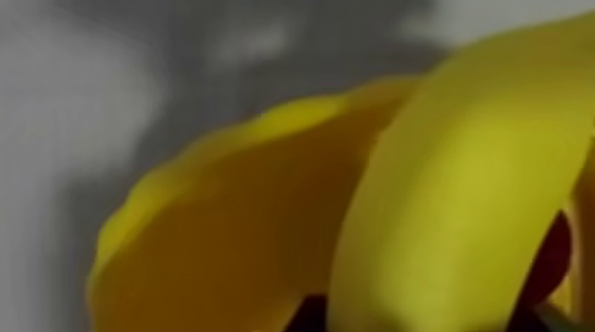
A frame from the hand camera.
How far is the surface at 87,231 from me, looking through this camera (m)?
0.310

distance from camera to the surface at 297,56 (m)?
0.281

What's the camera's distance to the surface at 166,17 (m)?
0.293

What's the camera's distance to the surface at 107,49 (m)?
0.300

